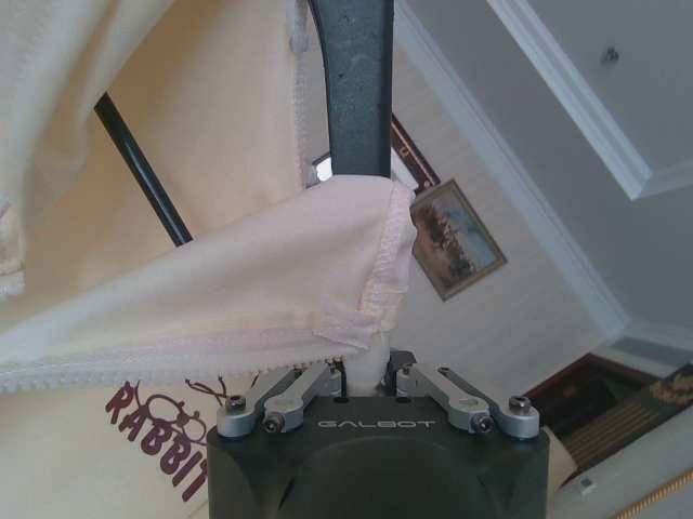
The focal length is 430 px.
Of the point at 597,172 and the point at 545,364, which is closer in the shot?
the point at 597,172

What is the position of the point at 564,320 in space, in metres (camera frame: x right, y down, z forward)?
(1.804, 0.470, 3.416)

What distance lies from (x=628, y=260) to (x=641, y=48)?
1455mm

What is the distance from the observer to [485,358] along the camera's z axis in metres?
3.447

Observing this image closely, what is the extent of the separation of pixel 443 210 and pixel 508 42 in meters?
1.301

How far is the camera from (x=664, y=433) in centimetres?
212.9

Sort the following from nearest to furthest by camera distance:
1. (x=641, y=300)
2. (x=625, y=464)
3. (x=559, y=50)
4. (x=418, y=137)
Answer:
1. (x=625, y=464)
2. (x=559, y=50)
3. (x=641, y=300)
4. (x=418, y=137)

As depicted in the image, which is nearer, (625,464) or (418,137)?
(625,464)

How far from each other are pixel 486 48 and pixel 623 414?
2452 mm

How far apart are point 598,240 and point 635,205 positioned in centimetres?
64.7

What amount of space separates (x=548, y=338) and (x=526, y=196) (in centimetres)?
117.8

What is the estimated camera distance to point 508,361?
3434 millimetres

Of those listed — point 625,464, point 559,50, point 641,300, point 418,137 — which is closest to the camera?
point 625,464

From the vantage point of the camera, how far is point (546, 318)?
11.241ft

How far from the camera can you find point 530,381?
3416 millimetres

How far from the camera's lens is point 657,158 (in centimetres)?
226.2

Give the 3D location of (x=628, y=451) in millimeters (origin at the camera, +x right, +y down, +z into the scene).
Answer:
(1470, 971, 2154)

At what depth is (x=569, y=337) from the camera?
3.409m

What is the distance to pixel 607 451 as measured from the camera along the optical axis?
87.69 inches

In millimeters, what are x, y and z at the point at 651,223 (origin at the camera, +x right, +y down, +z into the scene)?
(1785, -228, 2423)

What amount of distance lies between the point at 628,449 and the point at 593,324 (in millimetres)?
1427

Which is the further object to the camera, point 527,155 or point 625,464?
point 527,155

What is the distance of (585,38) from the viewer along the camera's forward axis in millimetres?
2209
